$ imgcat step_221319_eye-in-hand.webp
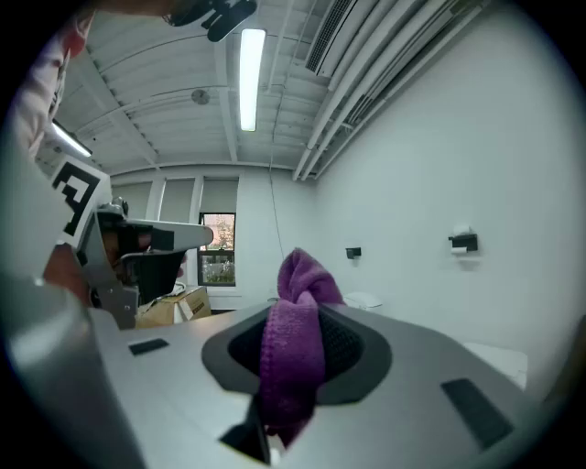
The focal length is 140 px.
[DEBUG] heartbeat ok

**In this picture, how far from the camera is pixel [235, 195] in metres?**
2.53 m

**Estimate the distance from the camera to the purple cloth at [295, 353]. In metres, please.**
0.06 m

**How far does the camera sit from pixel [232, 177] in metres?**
2.49 m

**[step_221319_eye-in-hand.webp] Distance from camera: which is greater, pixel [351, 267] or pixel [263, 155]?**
pixel [263, 155]

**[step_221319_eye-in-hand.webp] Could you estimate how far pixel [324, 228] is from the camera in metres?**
2.41 m

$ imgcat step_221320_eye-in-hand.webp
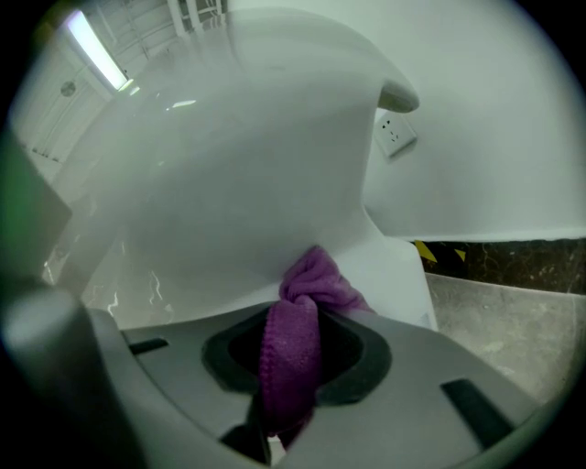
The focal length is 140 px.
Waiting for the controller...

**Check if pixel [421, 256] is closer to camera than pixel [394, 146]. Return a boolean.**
false

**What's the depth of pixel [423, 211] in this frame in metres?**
0.25 m

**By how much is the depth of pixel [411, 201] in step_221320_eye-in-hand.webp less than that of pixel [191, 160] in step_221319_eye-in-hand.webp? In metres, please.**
1.77 m

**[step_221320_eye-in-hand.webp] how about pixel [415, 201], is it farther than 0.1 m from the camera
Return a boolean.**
true

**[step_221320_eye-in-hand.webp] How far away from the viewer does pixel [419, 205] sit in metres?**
0.26 m

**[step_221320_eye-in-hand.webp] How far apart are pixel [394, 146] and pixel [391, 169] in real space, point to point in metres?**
0.06 m

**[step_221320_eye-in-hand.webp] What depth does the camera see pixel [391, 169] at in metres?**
0.29 m

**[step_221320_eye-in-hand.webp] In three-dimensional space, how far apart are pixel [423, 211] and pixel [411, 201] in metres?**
0.04 m

